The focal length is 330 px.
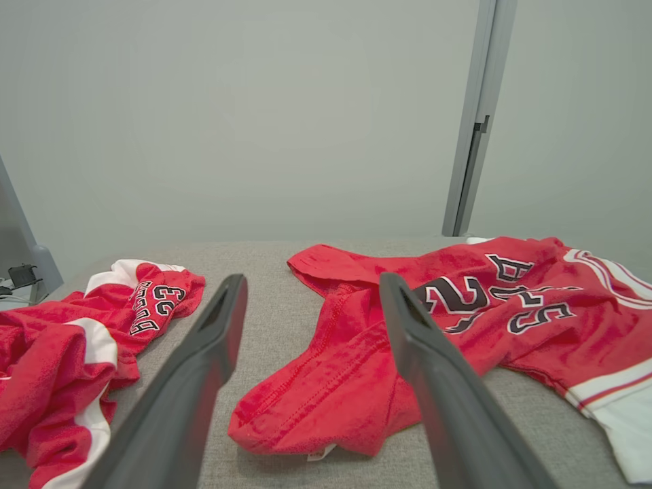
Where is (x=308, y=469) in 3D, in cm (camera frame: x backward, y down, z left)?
(-19.3, 12.9, 1.0)

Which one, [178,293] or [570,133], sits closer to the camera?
[178,293]

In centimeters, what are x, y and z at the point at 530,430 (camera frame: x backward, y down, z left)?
(-20.9, 11.7, -12.8)

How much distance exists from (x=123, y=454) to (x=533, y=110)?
0.811m

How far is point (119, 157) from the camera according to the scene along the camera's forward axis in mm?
659

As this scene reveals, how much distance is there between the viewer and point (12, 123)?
61.6 centimetres

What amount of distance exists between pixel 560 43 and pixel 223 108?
64.6cm

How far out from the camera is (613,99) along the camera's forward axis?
649 millimetres

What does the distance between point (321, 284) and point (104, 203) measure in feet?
1.981

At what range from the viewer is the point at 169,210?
715mm

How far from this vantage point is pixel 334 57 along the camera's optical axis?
0.599 m

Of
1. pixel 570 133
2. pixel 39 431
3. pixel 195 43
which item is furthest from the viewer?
pixel 570 133

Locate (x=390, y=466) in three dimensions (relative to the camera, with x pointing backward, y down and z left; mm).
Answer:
(-194, 128, -37)

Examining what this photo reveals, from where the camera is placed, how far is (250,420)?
178mm

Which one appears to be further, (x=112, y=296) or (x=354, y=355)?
(x=112, y=296)

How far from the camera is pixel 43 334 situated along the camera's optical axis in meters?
0.180

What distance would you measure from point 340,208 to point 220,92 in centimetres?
33.0

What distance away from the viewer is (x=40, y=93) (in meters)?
0.594

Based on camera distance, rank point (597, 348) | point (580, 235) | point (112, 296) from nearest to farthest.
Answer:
point (597, 348) < point (112, 296) < point (580, 235)

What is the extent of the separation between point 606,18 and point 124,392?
0.911 meters

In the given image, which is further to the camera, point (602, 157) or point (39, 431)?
point (602, 157)

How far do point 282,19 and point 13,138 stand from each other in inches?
22.77

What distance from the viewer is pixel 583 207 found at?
29.80 inches
